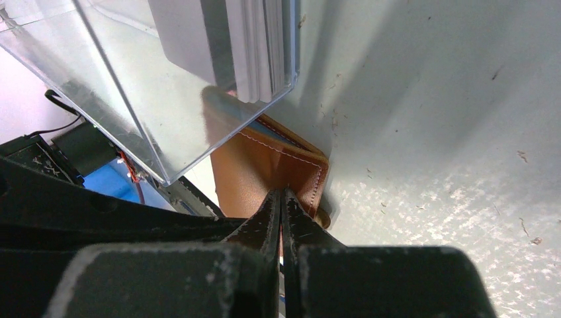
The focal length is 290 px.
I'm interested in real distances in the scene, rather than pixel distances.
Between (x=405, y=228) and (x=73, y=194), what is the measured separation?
129 millimetres

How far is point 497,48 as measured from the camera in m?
0.065

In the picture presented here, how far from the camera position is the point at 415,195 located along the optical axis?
10.8 centimetres

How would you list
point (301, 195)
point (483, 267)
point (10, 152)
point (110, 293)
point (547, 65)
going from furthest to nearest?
1. point (10, 152)
2. point (301, 195)
3. point (483, 267)
4. point (547, 65)
5. point (110, 293)

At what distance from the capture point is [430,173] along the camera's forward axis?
3.84 inches

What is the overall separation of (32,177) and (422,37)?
0.121 metres

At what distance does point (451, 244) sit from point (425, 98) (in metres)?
0.063

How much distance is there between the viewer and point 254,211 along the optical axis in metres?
0.174

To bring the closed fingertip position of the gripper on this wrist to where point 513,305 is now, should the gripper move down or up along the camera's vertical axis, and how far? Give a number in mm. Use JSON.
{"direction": "down", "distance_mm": 38}

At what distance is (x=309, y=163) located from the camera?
0.133 m

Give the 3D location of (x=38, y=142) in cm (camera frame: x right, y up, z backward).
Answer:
(-29.2, 2.2, -33.5)

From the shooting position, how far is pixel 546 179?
74mm

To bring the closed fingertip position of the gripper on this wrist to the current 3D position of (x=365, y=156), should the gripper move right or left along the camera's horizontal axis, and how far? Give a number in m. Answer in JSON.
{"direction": "right", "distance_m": 0.033}

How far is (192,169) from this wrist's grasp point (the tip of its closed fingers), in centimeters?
15.4

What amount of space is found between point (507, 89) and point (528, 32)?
0.013m

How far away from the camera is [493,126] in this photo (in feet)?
0.248

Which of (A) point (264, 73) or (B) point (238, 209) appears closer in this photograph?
(A) point (264, 73)

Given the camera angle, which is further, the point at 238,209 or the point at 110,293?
the point at 238,209

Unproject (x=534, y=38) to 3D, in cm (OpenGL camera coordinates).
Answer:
(5.4, 2.6, -6.0)

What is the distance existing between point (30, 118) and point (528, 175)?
79.0 cm

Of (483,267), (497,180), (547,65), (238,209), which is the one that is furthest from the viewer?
(238,209)

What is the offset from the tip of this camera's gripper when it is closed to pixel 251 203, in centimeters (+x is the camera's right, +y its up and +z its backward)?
(-1.8, -0.9, -2.2)

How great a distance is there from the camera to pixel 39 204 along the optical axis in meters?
0.086

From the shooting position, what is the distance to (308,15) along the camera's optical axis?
0.093 metres

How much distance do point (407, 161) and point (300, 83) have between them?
5.0 cm

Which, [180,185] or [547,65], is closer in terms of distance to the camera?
[547,65]

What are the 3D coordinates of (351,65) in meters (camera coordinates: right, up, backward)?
(0.023, 0.031, -0.093)
